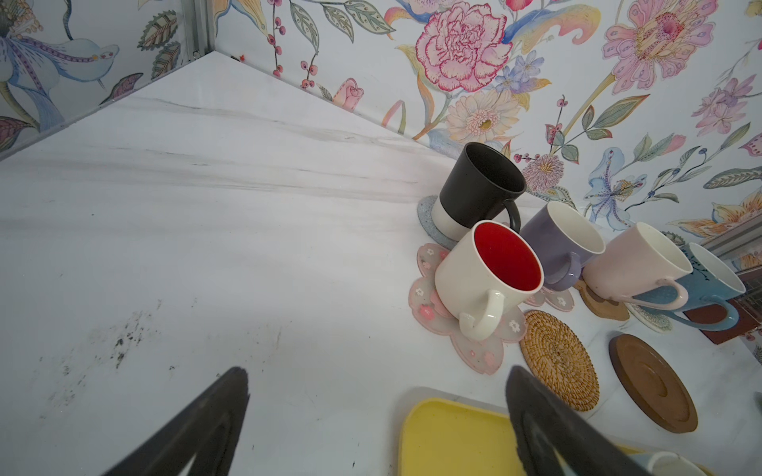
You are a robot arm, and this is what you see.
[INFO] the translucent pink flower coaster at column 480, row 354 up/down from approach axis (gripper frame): 15.2 centimetres down
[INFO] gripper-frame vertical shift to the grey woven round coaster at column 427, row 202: 6.2 centimetres down
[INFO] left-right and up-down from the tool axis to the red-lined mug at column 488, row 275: 10.6 centimetres right and 5.8 centimetres down
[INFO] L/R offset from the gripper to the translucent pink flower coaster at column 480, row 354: 11.3 centimetres right
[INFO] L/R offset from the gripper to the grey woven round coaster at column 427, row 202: 8.2 centimetres right
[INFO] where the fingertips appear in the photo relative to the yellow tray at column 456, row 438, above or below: above
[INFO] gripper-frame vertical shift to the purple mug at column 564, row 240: 7.2 centimetres down
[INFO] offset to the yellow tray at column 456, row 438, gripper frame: 6.8 centimetres right, 16.0 centimetres down and 6.6 centimetres forward
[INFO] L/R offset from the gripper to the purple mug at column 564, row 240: 23.9 centimetres right
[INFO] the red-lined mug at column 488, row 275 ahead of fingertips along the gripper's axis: 14.3 centimetres
